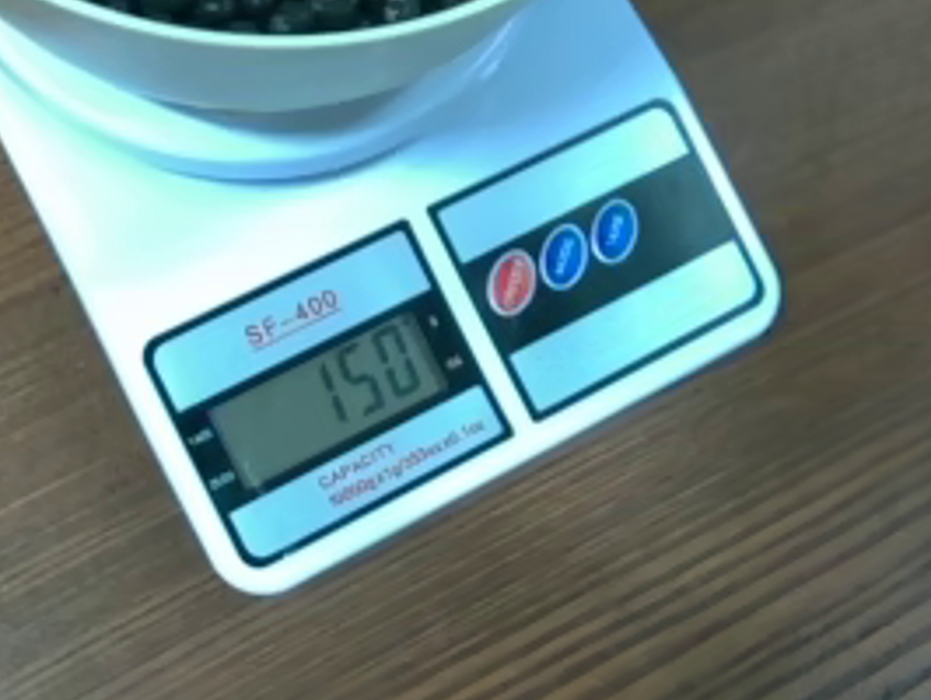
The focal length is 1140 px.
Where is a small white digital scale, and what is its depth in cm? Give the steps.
Location: (383, 323)
Edge pixels: (77, 292), (631, 15)
Size in the image = √((631 - 77)² + (292 - 15)²) = 619 px
Physical size ≈ 14.9 cm
Depth = focal length · physical size / size in the image = 1140 · 14.9 / 619 = 27.4 cm
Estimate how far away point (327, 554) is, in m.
0.249
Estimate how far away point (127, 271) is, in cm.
25.1
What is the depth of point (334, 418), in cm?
25.3
